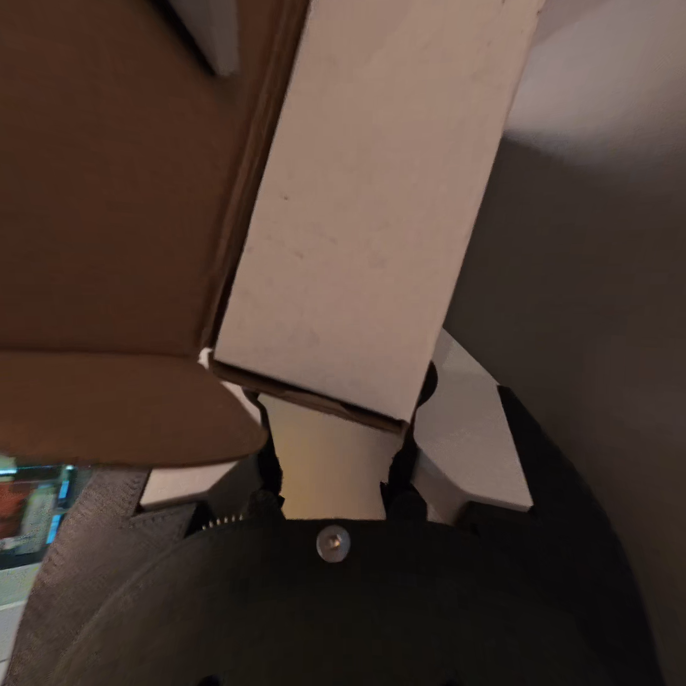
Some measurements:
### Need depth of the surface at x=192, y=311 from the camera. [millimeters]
~64 millimeters

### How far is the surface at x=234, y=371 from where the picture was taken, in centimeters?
~6.8 centimeters

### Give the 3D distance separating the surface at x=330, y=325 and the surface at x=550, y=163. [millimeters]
~135 millimeters

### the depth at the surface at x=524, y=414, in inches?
~3.1 inches

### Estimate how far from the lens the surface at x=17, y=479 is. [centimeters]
~290.9 centimeters

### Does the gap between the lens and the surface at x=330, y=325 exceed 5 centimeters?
Yes

